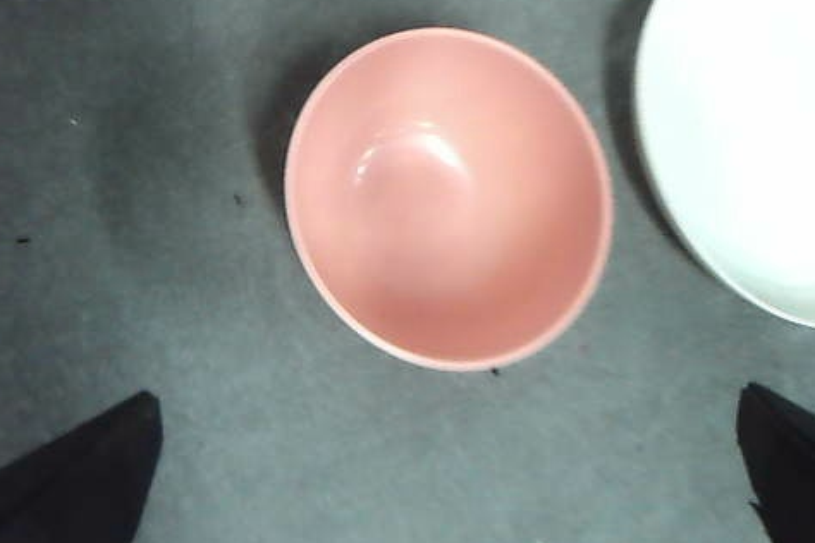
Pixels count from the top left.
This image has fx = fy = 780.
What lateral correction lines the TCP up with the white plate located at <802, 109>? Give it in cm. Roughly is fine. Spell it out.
Right by eighteen centimetres.
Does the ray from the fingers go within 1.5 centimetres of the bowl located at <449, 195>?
No.
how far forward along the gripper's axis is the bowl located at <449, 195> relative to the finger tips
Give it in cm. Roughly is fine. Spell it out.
Twenty-one centimetres.
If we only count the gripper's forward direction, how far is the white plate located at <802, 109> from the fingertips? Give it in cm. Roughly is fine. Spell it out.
Twenty-nine centimetres.
